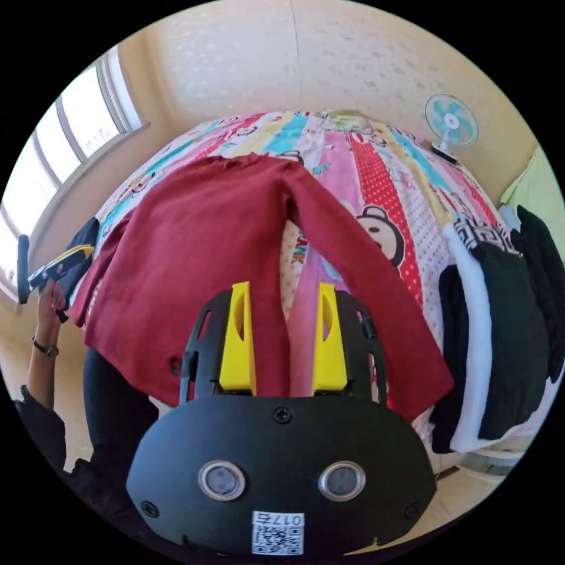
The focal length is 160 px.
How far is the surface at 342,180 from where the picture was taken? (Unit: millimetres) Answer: 373 millimetres.
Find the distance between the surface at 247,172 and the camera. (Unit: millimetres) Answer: 387 millimetres.
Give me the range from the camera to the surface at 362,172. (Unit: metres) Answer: 0.387 metres.
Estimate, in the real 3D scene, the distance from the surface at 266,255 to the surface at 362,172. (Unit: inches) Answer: 16.1 inches.
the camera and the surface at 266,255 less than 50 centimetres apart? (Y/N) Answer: Y.
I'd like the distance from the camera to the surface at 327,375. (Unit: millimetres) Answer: 63 millimetres.
